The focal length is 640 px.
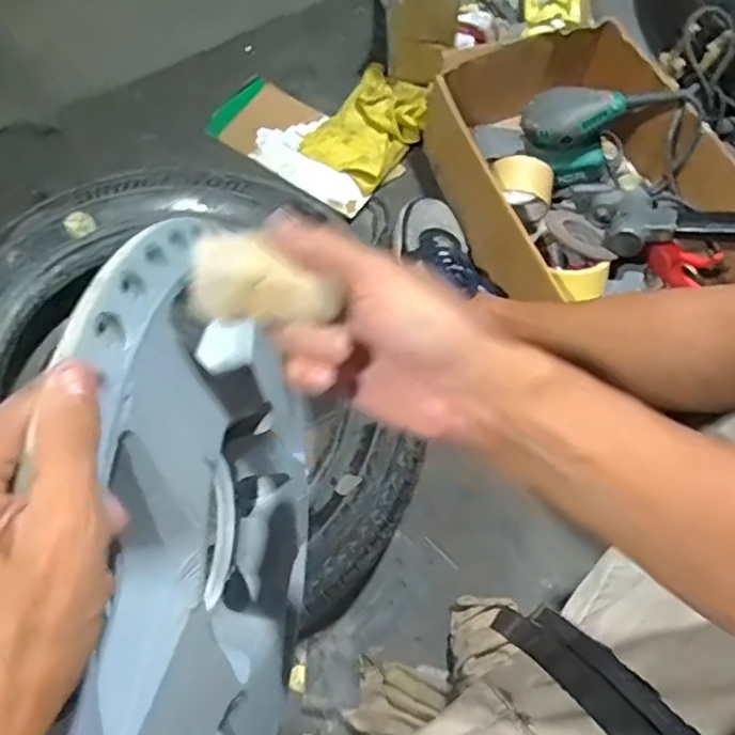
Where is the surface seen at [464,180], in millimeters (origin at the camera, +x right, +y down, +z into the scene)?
(117, -227, 771)

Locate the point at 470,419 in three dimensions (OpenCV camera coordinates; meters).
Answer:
(0.047, 0.024, 0.291)

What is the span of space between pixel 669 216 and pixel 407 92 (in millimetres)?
424

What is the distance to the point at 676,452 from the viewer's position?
294 millimetres

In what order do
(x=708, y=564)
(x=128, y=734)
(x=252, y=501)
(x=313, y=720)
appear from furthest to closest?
(x=313, y=720) > (x=252, y=501) > (x=708, y=564) > (x=128, y=734)

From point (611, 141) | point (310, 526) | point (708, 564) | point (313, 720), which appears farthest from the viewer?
point (611, 141)

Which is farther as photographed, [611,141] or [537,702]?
[611,141]

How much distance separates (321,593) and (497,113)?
2.185ft

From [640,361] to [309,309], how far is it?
1.212 ft

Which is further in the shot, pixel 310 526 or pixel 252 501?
pixel 310 526

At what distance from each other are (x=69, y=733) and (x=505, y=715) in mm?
288

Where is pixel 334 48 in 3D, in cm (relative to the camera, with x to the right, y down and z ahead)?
(-5.0, -49.2, 98.4)

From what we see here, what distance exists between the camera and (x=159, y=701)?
281mm

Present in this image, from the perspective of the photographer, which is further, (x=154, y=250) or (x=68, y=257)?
(x=68, y=257)

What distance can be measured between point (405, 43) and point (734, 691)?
0.851 metres

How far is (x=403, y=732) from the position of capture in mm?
644

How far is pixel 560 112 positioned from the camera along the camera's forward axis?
2.586 ft

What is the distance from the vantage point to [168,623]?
11.55 inches

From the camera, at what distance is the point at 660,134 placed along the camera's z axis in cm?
82.8

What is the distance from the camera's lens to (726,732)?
366 millimetres

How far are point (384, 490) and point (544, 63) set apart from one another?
2.033 feet

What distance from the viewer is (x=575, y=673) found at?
16.54 inches

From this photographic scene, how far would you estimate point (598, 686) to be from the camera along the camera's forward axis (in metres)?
0.405
